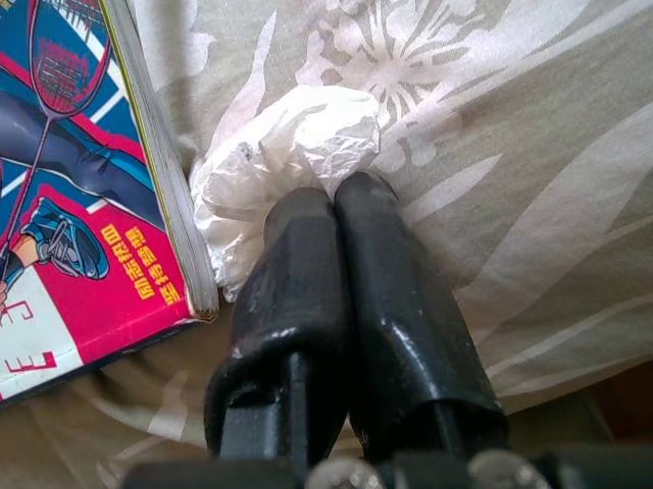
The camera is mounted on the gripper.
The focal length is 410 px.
What's the 3D distance pixel (562, 208) to pixel (573, 295) (centimetres)? Leave out the unit.
2.4
Is pixel (562, 208) nearer than 20 cm to the camera or not? Yes or no?
yes
which of pixel (9, 356) and pixel (573, 295) does the camera see from farther away
pixel (9, 356)
distance camera pixel (114, 45)
(in centimetres) Leave out the unit.
10.8
Pixel (556, 352) or pixel (157, 474): which one is farther away from the camera?
pixel (556, 352)
What's the range from the camera to pixel (37, 161) (centimetres)? Leave out the unit.
11.4
